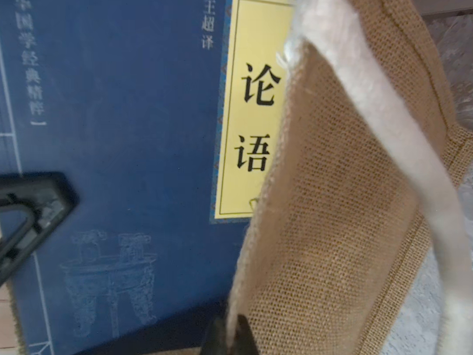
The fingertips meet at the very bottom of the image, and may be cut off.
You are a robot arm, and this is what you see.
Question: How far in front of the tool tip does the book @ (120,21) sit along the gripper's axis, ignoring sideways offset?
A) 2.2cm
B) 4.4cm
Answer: B)

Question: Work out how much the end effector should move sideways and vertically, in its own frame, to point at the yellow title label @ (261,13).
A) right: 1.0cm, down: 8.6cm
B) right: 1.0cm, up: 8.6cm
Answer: B)

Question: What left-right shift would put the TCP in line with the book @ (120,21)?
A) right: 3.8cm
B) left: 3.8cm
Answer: B)

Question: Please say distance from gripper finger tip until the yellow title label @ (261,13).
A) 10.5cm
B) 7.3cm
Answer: A)

